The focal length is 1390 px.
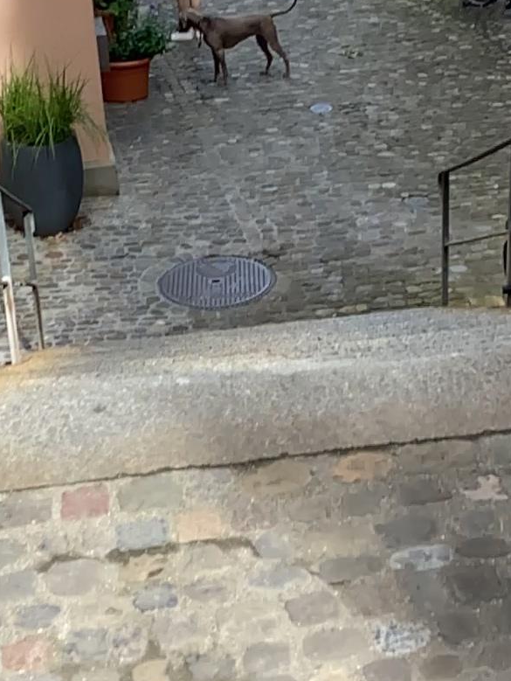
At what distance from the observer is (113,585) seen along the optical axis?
2.61 meters

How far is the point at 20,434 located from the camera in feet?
10.2

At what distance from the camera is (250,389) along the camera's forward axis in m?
3.19

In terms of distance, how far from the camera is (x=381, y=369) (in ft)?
10.6

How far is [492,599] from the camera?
8.31 ft

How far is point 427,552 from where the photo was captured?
8.69 ft

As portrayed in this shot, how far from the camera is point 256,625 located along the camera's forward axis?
251cm
